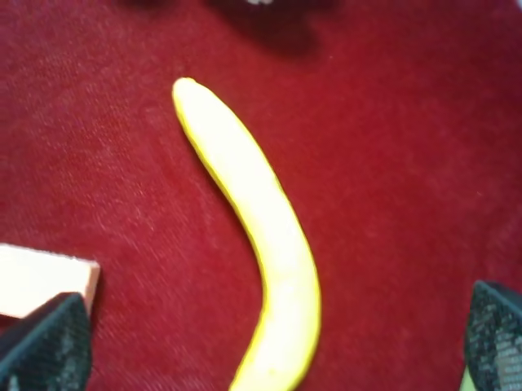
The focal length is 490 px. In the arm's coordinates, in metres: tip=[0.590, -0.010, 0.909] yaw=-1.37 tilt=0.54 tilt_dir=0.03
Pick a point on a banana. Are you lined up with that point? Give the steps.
Banana: at (274, 364)
Going straight down, the gripper lands at: (236, 289)
Gap right in the image: about 0.019 m
Gap up in the image: about -0.039 m
Image right, in the arm's axes = (cos(yaw), sin(yaw)) = (cos(-1.37), sin(-1.37)) = (0.199, -0.980)
Image up, in the arm's axes = (-sin(yaw), cos(yaw)) = (0.980, 0.199)
Move = gap right * image right + gap up * image up = 0.019 * (0.199, -0.980) + (-0.039) * (0.980, 0.199) = (-0.034, -0.026) m
New position = tip + move = (0.590, -0.010) + (-0.034, -0.026) = (0.556, -0.036) m
Distance to move = sqrt((-0.034)^2 + (-0.026)^2) = 0.043 m
Lined up (within 0.02 m)? 0.043 >= 0.02, so no
